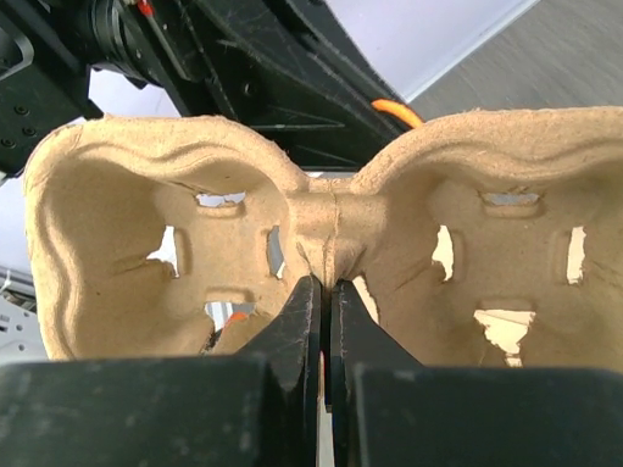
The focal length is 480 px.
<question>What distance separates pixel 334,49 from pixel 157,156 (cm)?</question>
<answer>8.4</answer>
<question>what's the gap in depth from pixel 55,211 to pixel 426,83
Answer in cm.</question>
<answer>51.8</answer>
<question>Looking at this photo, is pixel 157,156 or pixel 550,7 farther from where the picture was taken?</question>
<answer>pixel 550,7</answer>
